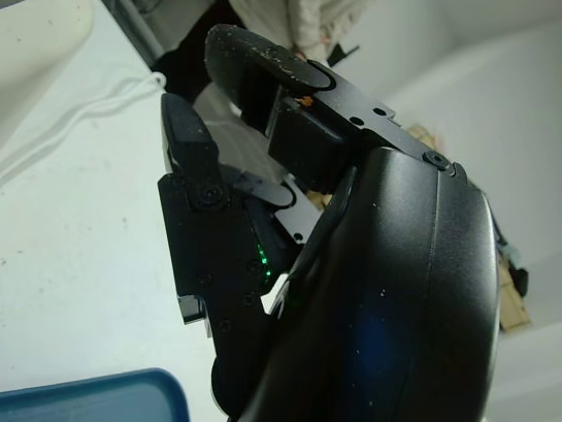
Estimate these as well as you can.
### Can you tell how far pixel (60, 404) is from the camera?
18.5 centimeters

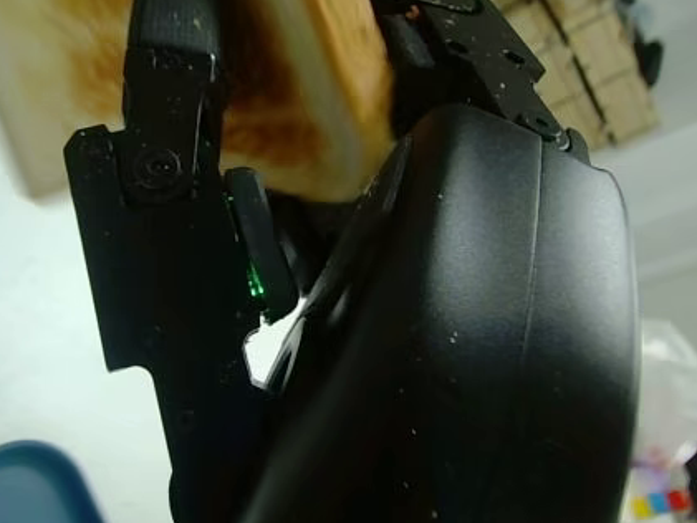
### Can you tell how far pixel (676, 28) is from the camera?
278.5 centimeters

